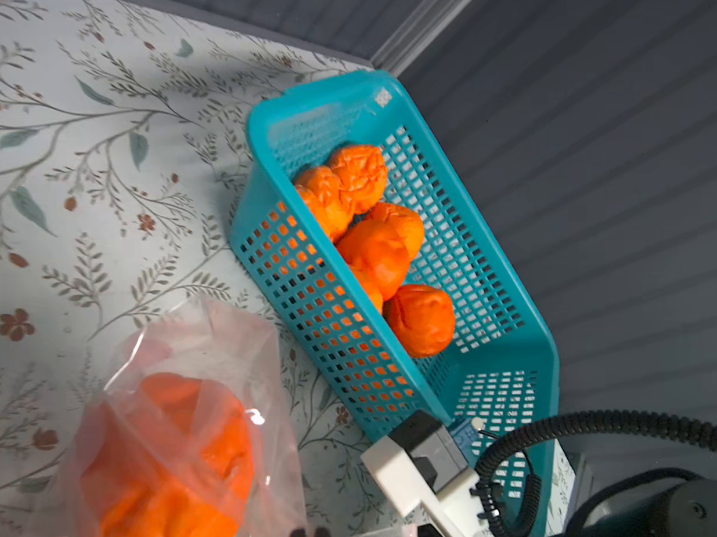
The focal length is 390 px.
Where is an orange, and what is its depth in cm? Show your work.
Pixel: (371, 246)
Opposite edges: (352, 227), (404, 278)
Size in pixels = √((404 - 352)² + (278 - 227)²) = 73 px
Real size ≈ 6.4 cm
Distance from the camera = focal length × real size / size in pixels = 390 × 6.4 / 73 = 34.2 cm
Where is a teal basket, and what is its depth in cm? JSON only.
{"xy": [491, 379], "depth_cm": 45.2}
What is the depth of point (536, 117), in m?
0.589
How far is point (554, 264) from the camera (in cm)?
62.5
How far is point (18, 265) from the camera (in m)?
0.223
